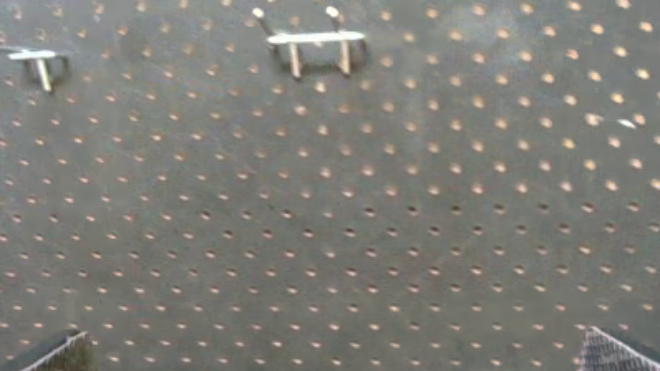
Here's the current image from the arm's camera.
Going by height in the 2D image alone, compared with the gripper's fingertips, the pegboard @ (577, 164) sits higher.
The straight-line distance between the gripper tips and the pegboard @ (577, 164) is 25.2 cm.
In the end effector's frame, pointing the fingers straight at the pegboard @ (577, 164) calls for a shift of 13.3 cm to the right and 6.9 cm down.
